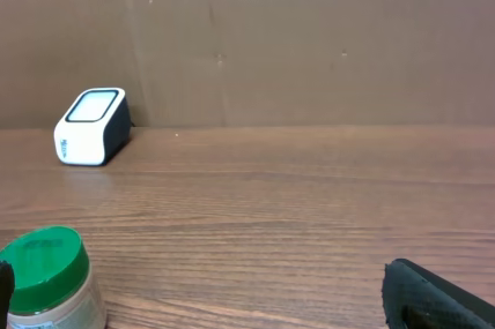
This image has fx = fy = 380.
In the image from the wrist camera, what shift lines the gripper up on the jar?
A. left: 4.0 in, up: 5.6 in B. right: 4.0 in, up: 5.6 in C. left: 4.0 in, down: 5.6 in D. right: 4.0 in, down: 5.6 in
C.
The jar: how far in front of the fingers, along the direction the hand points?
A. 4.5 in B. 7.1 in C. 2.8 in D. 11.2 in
A.
